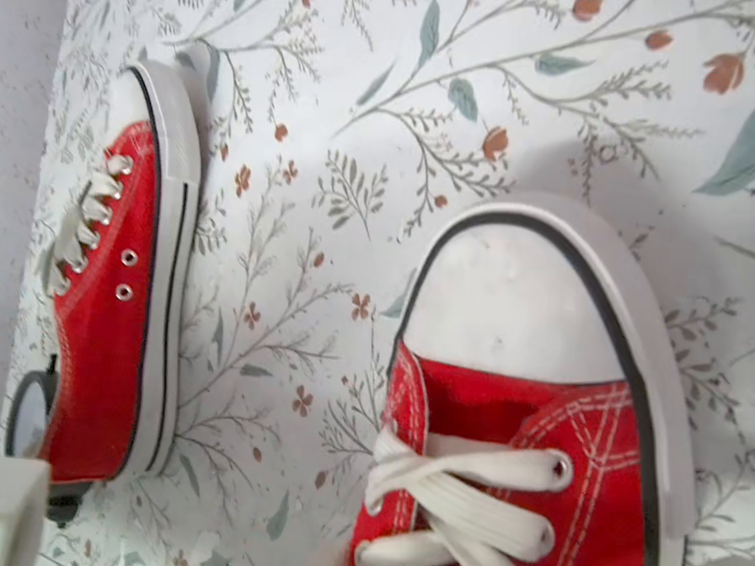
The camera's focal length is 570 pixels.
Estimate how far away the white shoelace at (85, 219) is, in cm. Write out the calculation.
Real size ≈ 8.5 cm
Edge pixels: (51, 292), (117, 155)
Size in the image = sqrt((117 - 51)^2 + (292 - 155)^2) = 152 px
Distance = focal length * real size / size in the image = 570 * 8.5 / 152 = 31.9 cm
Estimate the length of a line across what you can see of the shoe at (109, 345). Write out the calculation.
Real size ≈ 30.8 cm
Edge pixels: (71, 517), (171, 70)
Size in the image = sqrt((171 - 71)^2 + (517 - 70)^2) = 458 px
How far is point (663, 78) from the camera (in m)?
0.179
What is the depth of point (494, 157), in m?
0.218
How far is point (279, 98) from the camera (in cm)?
32.1
